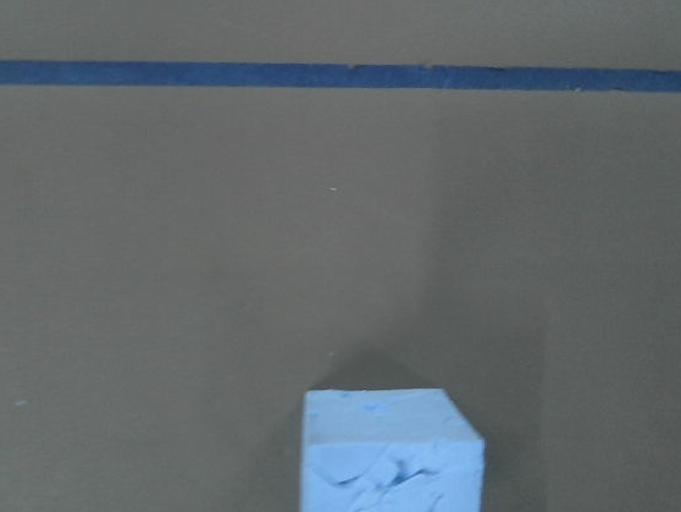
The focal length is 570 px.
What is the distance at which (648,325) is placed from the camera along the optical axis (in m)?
0.26

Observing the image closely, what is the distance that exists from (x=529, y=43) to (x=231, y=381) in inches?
7.85

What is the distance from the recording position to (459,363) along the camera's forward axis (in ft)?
0.84

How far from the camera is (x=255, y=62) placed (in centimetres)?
24.4

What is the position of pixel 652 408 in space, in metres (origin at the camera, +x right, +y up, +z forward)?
(0.145, -0.071, 0.263)

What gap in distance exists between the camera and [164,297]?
245 mm

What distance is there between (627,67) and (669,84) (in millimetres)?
21

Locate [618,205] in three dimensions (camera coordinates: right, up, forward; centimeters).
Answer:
(12.7, 2.3, 25.8)

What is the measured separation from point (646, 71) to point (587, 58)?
0.03 metres

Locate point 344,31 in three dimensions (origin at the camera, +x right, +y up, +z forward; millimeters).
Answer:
(2, 97, 246)

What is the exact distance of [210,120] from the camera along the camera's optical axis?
244mm

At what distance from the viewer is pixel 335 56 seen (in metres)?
0.25

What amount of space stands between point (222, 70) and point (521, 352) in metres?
0.18

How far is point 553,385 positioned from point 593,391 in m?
0.02

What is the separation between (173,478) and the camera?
249 mm

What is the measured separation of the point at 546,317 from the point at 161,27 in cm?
21.1

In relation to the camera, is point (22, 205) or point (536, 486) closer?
point (22, 205)

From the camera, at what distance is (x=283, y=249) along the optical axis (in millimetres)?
248

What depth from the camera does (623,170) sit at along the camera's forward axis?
0.26 metres
